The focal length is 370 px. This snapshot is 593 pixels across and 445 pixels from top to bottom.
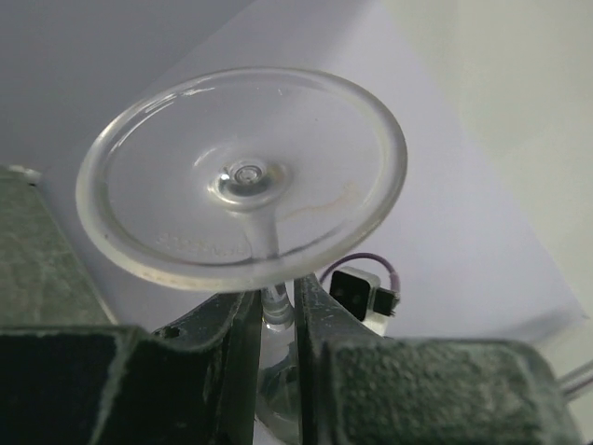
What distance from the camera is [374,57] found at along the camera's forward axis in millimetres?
784

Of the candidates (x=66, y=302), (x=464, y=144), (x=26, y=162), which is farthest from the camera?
(x=26, y=162)

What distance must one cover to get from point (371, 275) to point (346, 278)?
0.085ft

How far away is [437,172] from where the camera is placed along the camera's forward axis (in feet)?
2.550

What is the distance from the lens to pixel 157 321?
0.832 meters

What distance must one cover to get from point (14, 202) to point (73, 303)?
0.826 feet

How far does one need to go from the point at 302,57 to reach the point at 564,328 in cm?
80.5

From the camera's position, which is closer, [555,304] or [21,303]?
[21,303]

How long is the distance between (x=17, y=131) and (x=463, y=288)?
0.998 metres

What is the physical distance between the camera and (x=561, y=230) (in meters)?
0.753

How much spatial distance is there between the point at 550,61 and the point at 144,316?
3.423ft

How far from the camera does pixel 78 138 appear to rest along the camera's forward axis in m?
0.868

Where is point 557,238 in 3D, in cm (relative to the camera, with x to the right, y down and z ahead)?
(54.4, 3.3, 75.5)

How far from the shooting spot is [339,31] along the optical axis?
79.2 centimetres

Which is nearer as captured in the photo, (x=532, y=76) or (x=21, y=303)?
(x=21, y=303)

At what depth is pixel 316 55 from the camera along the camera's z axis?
2.618 feet

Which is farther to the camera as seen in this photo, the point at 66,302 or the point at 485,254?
the point at 485,254

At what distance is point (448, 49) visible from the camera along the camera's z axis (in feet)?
2.532

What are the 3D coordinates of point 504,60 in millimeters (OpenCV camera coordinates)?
(438, -341, 761)

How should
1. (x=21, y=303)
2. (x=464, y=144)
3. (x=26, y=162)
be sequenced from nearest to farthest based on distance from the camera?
(x=21, y=303) < (x=464, y=144) < (x=26, y=162)

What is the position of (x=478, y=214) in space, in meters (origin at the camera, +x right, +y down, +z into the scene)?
(0.387, -0.018, 0.771)

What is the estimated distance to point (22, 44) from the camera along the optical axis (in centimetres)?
60.2

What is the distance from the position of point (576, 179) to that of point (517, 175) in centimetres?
11.8
